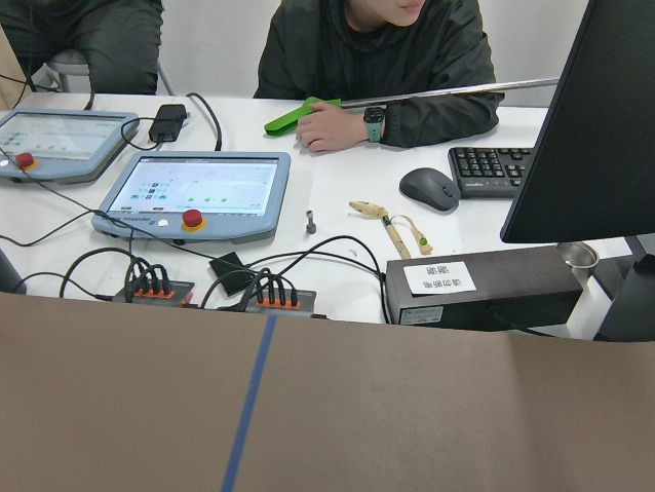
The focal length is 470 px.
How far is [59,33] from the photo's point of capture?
4.396 ft

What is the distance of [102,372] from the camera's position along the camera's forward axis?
1.540ft

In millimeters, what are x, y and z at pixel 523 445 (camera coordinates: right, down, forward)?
(167, 171, 406)

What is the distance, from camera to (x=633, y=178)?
0.474 m

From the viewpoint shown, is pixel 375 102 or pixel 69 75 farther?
pixel 69 75

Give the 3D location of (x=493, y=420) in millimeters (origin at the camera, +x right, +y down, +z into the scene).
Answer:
(148, 155, 422)

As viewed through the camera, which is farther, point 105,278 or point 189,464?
point 105,278

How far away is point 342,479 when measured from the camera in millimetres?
390

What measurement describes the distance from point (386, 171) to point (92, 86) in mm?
814

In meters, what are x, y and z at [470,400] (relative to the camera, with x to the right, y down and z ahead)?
(0.132, 0.142, 0.437)

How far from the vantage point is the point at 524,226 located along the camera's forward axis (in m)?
0.516

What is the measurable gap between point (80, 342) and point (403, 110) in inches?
26.68

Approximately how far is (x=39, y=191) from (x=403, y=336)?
0.734m

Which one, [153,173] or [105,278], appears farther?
[153,173]

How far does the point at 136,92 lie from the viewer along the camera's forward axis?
120.2 cm

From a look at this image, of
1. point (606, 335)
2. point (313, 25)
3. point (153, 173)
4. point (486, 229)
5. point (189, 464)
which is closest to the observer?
point (189, 464)

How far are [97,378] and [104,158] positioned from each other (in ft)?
1.788

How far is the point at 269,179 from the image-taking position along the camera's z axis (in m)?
0.815

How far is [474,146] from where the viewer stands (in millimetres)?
921

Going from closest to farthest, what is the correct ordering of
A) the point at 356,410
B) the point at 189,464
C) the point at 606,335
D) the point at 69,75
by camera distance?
the point at 189,464 < the point at 356,410 < the point at 606,335 < the point at 69,75

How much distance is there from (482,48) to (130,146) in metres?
0.727

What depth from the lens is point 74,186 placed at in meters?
0.868

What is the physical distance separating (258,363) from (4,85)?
1.011 metres
